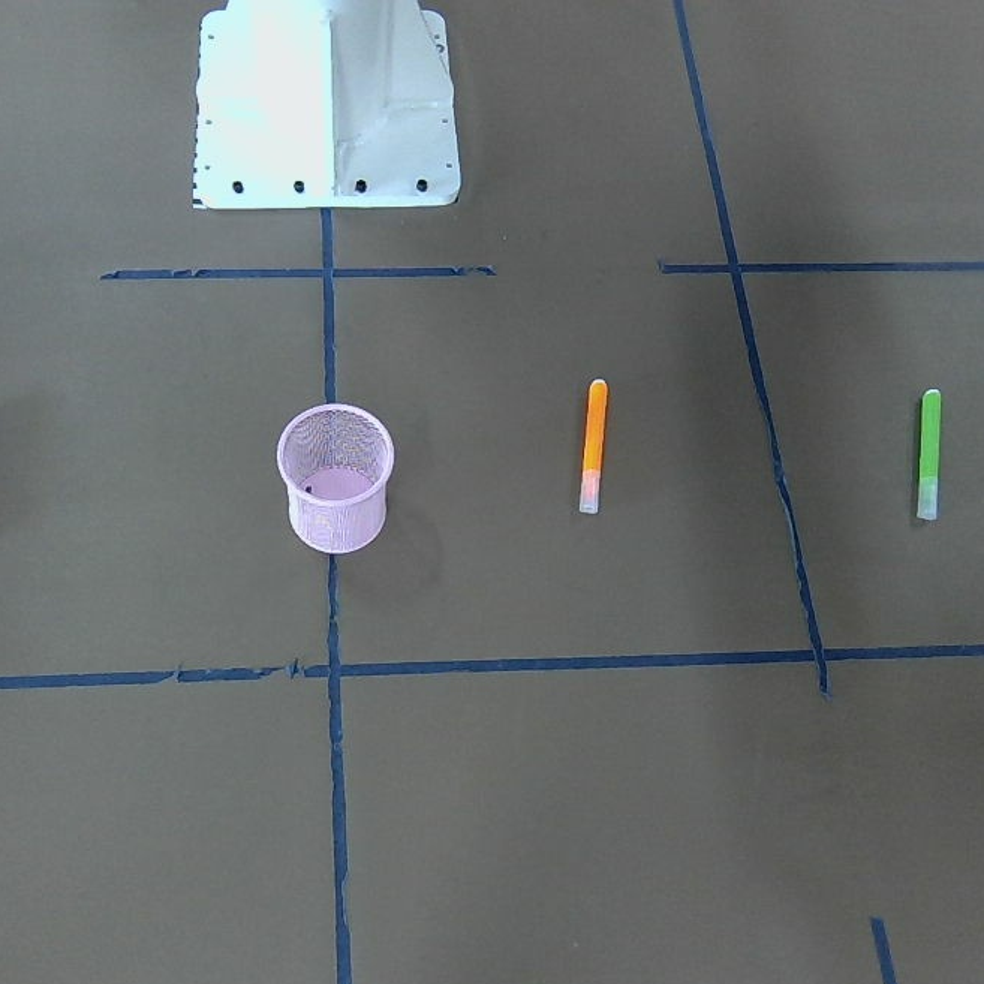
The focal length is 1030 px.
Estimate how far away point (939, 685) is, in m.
0.852
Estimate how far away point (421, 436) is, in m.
0.925
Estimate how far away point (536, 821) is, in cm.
79.2
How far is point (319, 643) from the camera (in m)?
0.843
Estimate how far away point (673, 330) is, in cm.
98.6
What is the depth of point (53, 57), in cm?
109.7
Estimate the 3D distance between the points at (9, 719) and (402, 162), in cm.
64.8
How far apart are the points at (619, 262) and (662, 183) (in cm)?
11.9
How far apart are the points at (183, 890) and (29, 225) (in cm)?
64.8
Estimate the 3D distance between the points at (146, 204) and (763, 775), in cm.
77.3
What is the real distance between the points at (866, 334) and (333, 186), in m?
0.536
